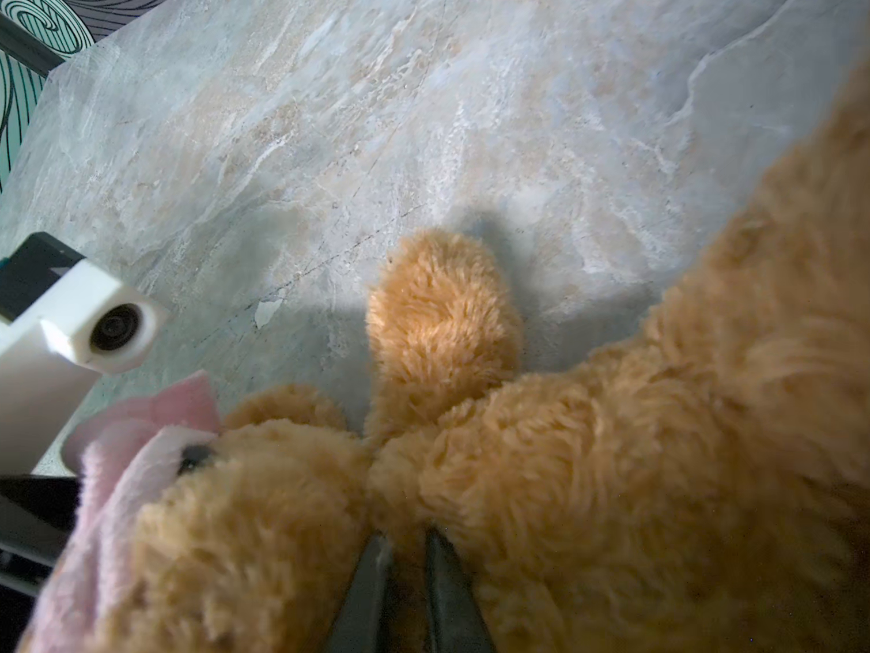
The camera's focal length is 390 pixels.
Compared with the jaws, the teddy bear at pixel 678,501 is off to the right.
